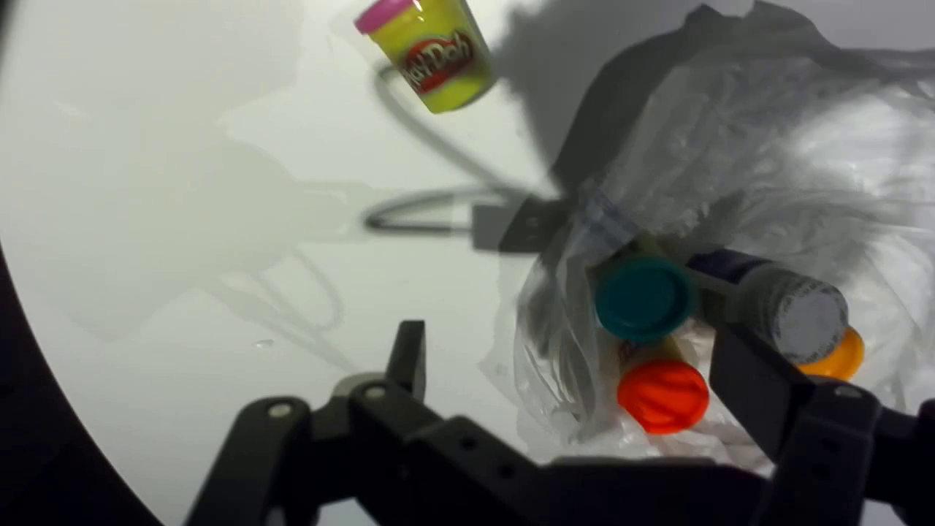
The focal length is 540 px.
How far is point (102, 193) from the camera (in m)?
0.336
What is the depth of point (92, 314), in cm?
38.3
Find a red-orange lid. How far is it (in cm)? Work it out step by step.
Location: (662, 398)
Opposite edges: (632, 362), (694, 424)
Size in the image = √((694 − 632)² + (424 − 362)²) = 88 px
Physical size ≈ 5.2 cm
Depth = focal length × physical size / size in the image = 540 × 5.2 / 88 = 31.9 cm
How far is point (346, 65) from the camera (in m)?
0.290
